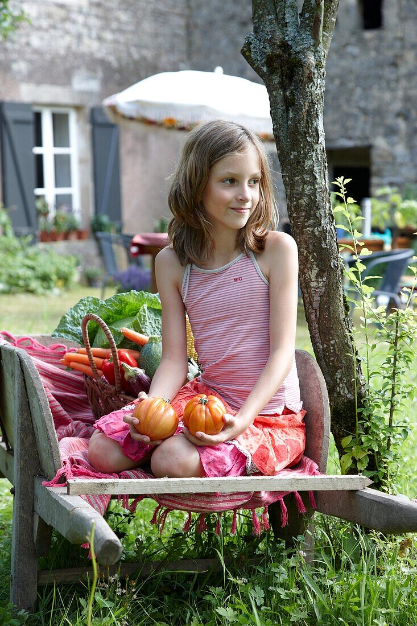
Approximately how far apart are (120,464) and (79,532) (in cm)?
44

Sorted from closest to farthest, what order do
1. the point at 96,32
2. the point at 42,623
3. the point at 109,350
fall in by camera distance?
the point at 42,623
the point at 109,350
the point at 96,32

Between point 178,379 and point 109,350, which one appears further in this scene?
point 109,350

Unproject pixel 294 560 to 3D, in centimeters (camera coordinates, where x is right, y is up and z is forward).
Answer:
(27, -77, 223)

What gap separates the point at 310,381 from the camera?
2.30 meters

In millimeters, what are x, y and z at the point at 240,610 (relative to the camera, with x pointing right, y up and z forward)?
(93, -869, 2088)

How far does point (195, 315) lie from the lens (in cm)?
235

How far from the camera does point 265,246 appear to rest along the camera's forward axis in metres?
2.29

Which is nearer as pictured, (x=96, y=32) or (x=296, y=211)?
(x=296, y=211)

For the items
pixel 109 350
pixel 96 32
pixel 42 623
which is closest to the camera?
pixel 42 623

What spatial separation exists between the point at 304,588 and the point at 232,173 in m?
1.26

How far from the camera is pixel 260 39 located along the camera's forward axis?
2350 millimetres

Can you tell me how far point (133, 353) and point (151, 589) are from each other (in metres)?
0.87

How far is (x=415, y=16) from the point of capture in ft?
33.8

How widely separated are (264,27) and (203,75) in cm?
517

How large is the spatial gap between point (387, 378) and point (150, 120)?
6036 millimetres

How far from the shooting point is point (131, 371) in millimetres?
2465

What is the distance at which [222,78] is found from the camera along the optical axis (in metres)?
7.33

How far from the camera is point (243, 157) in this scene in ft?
7.20

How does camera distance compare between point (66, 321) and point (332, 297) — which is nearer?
point (332, 297)

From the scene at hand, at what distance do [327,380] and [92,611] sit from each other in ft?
3.34

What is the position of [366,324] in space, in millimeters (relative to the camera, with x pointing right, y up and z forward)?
(498, -35, 2250)

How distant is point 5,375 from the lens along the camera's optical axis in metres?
2.31
